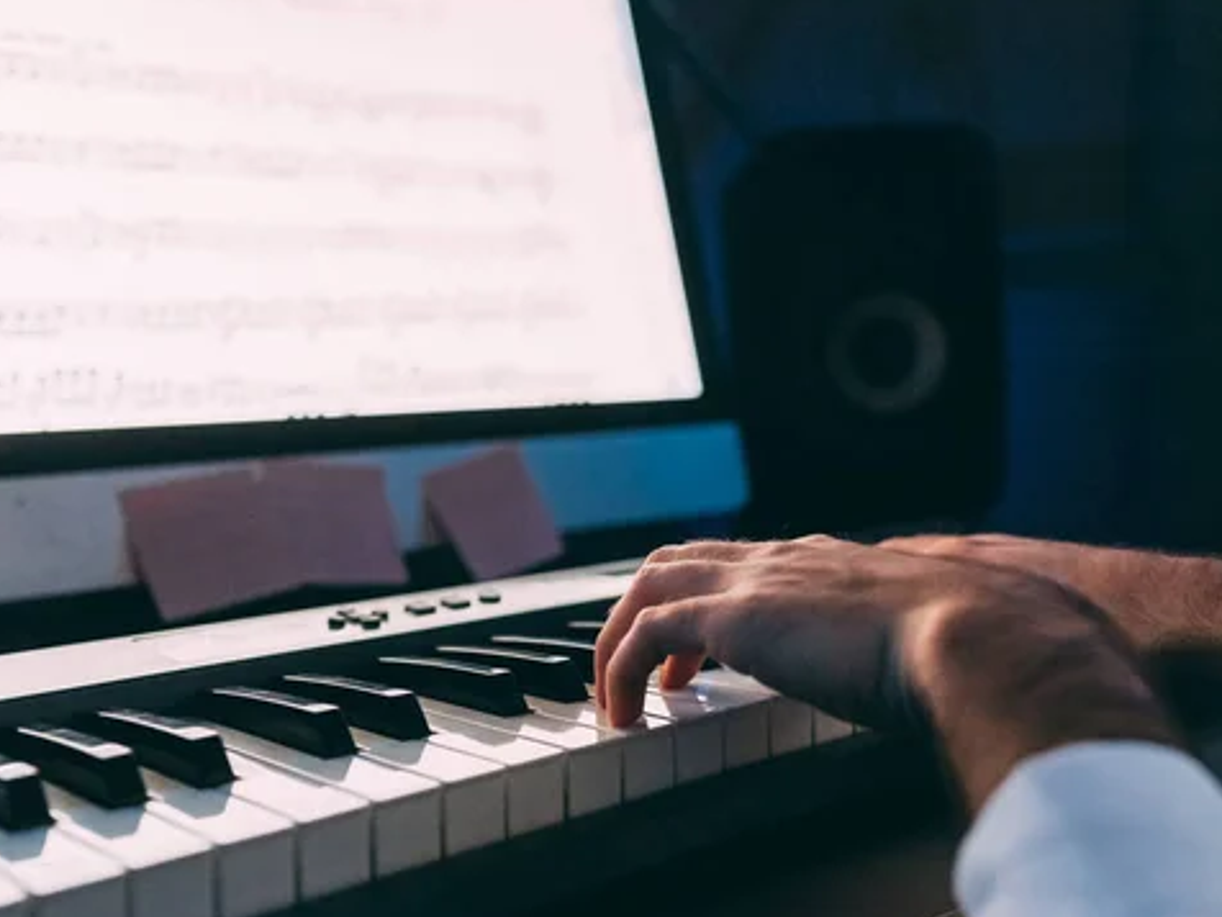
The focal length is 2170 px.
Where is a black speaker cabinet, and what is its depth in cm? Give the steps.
Pixel: (866, 327)
Edges: (866, 132), (871, 527)
Size in pixels = √((871 − 866)² + (527 − 132)²) = 395 px
Real size ≈ 27.0 cm
Depth = focal length × real size ÷ size in pixels = 2170 × 27.0 ÷ 395 = 148.3 cm
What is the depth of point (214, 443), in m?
1.091
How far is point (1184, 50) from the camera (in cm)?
176.0
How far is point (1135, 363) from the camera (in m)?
1.792
